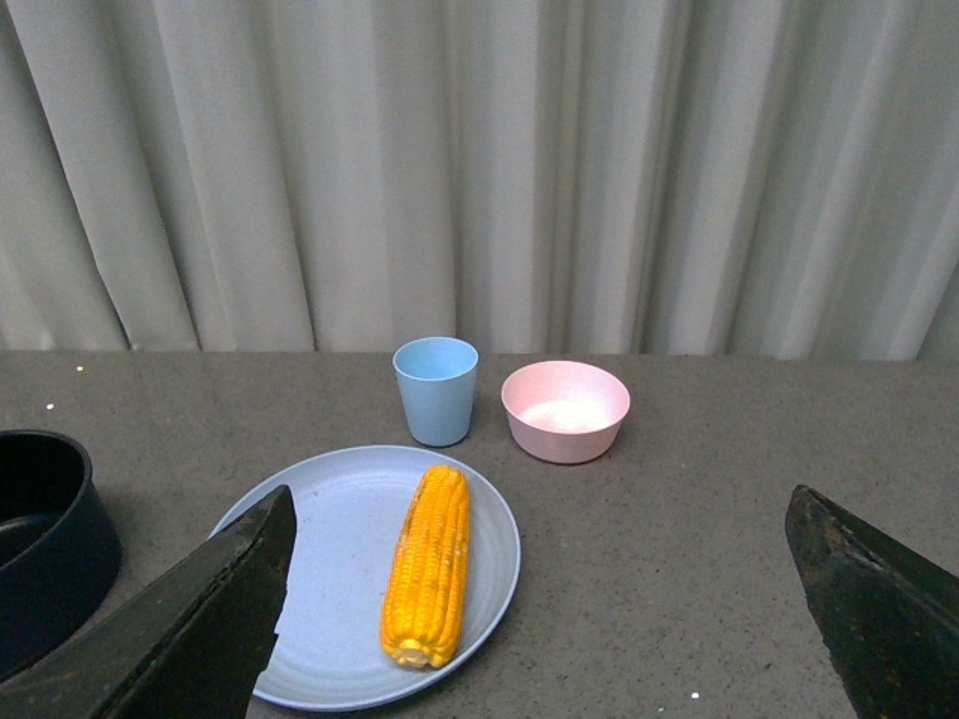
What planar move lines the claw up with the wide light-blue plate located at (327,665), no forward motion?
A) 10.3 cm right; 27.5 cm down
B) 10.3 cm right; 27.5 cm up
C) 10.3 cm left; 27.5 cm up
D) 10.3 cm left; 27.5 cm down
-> D
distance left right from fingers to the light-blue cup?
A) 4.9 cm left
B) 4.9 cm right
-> A
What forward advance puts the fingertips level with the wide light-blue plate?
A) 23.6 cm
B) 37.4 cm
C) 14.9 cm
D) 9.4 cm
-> C
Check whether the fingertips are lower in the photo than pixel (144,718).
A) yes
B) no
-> B
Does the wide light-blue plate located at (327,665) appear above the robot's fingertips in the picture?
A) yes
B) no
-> B
